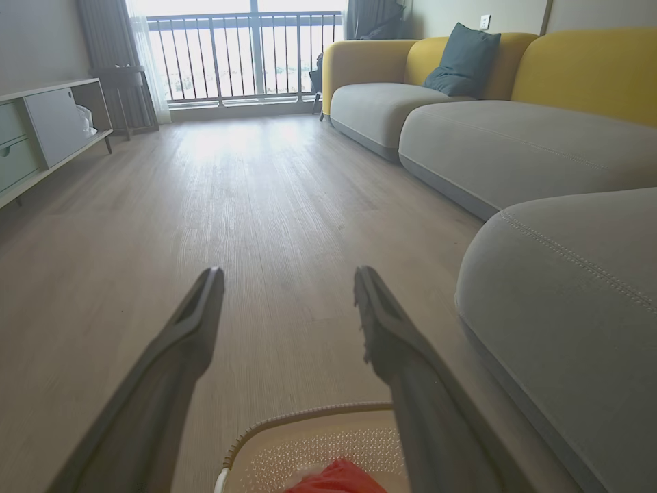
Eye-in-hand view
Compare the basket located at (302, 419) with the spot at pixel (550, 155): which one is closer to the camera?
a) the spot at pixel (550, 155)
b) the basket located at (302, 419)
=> b
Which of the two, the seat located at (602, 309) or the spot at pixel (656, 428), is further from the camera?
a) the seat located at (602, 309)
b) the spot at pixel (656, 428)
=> a
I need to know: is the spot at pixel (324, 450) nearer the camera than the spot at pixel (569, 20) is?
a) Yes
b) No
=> a
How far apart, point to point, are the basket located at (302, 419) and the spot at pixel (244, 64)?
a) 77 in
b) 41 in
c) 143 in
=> c
